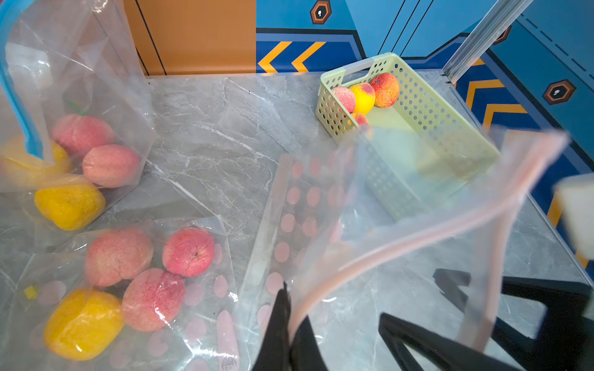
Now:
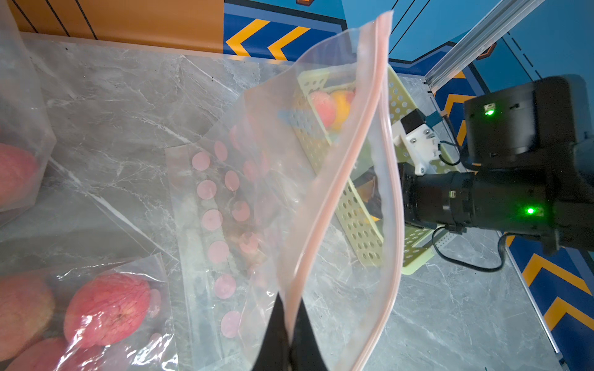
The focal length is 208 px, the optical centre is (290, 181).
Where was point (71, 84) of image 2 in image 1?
[153, 106]
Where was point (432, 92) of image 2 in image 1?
[451, 82]
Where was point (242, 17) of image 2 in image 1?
[270, 42]
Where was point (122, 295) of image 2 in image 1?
[198, 238]
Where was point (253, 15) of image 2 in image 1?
[278, 39]
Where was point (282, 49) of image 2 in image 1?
[303, 62]
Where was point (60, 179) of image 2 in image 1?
[150, 170]
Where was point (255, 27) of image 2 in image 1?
[280, 48]
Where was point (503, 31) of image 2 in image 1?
[516, 14]
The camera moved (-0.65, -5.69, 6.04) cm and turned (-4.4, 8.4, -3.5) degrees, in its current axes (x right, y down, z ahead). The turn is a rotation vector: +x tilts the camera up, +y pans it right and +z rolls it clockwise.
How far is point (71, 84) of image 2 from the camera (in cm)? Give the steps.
In image 1: (153, 106)
Lens distortion: small
With the camera's turn undone = (153, 106) rotated by (4.4, -8.4, 3.5) degrees = (104, 66)
Shift in x = 104 - 71 = 33 px
Pixels from centre = 104 - 290 = -186 px
Depth = (focal length * move right - pixels from centre * move ahead) / shift = (208 * (-0.65) - (-186) * 6.04) / 33 = (-135.2 - (-1123.44)) / 33 = 988.24 / 33 = 29.9 cm
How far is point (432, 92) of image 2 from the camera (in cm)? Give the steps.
In image 1: (451, 82)
Lens distortion: small
With the camera's turn undone = (451, 82) rotated by (4.4, -8.4, 3.5) degrees = (417, 81)
Shift in x = 417 - 432 = -15 px
Pixels from centre = 417 - 290 = 127 px
Depth = (focal length * move right - pixels from centre * move ahead) / shift = (208 * (-0.65) - 127 * 6.04) / (-15) = (-135.2 - 767.08) / (-15) = -902.28 / (-15) = 60.2 cm
